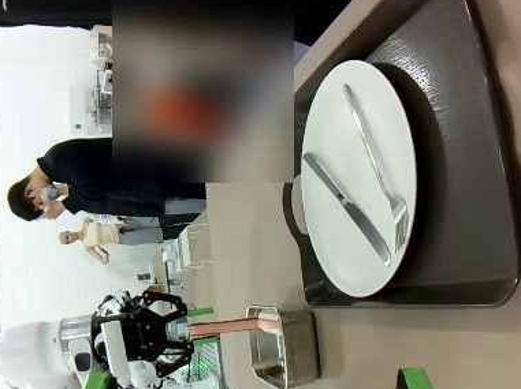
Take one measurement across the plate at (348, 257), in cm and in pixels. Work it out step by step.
Real span ~ 25.6 cm
Edges: (358, 60), (358, 296)
Apparent span = 296 - 60 = 236 px
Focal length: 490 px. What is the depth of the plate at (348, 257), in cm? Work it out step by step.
Depth = focal length * real span / apparent span = 490 * 25.6 / 236 = 53.2 cm
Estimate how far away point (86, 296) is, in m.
4.327
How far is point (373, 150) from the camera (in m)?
0.497
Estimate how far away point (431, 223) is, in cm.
43.9
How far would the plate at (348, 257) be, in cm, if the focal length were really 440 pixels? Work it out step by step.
Depth = focal length * real span / apparent span = 440 * 25.6 / 236 = 47.7 cm
